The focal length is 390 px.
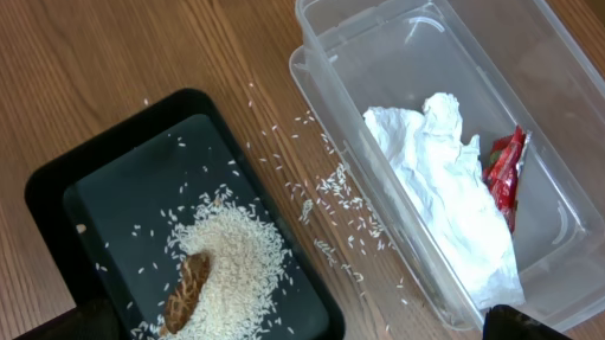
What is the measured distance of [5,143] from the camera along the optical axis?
1.270 feet

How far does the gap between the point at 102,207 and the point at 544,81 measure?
43.6 cm

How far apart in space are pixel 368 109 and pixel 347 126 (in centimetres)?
2.9

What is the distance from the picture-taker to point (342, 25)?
1.330ft

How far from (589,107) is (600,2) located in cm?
20.4

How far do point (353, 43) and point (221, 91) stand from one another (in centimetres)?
15.0

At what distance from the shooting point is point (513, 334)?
82mm

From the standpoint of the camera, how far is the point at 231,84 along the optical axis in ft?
1.344

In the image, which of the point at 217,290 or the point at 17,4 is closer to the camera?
the point at 217,290

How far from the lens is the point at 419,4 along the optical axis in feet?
1.398

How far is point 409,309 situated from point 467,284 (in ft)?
0.192

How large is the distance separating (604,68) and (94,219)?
1.853 feet

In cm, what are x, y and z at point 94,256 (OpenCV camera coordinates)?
(-19.8, 8.2, 36.1)

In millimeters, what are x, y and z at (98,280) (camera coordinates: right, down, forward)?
(-191, 103, 354)

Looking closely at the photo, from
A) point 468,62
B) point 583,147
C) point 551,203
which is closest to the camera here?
point 583,147

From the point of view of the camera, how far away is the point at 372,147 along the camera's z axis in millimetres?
300

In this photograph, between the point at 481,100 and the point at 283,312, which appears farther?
the point at 481,100

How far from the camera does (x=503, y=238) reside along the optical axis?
339 millimetres

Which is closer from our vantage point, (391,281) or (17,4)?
(391,281)

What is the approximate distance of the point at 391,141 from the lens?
0.337m

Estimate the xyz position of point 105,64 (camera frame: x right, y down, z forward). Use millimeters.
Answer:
(-209, -112, 411)

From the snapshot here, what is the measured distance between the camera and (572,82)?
1.074ft

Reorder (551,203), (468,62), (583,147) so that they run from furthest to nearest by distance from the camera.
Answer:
(468,62) → (551,203) → (583,147)
